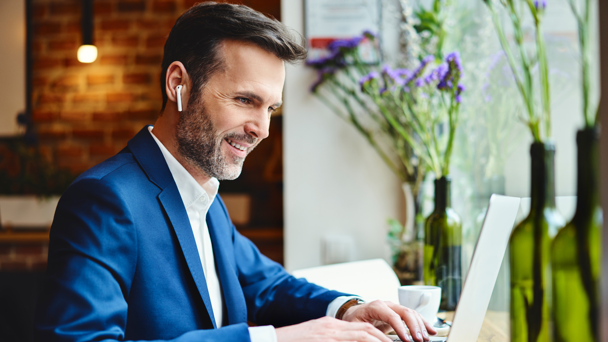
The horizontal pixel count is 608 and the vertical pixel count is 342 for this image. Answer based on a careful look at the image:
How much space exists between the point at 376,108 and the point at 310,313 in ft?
3.08

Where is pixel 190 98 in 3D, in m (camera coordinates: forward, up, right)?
(1.06, 0.17, -0.27)

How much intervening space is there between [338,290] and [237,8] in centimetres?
81

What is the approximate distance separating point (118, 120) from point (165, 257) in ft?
7.93

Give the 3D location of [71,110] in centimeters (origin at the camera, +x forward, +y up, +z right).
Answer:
(304, 41, -159)

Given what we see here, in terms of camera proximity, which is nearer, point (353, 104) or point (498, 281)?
point (498, 281)

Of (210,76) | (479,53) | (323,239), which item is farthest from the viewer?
(323,239)

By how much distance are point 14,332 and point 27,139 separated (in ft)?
4.07

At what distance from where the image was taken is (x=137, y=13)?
3.03 m

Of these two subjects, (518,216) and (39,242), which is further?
(39,242)

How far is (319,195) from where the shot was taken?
5.92 ft

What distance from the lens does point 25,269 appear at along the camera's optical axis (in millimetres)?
2957

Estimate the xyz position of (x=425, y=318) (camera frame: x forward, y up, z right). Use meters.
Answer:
(0.96, -0.32, 0.26)

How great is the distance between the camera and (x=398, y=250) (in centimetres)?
153

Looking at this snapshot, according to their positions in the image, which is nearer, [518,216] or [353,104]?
[518,216]

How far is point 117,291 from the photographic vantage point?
2.49 feet

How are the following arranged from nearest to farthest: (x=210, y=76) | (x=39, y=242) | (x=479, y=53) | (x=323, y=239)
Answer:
(x=210, y=76)
(x=479, y=53)
(x=323, y=239)
(x=39, y=242)

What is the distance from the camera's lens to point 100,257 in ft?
2.47

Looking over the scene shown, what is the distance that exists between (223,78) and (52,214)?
91.2 inches

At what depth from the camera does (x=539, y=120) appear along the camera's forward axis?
1.93 feet

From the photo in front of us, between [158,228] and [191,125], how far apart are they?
27cm

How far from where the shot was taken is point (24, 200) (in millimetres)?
2855

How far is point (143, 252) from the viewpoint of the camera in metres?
0.87
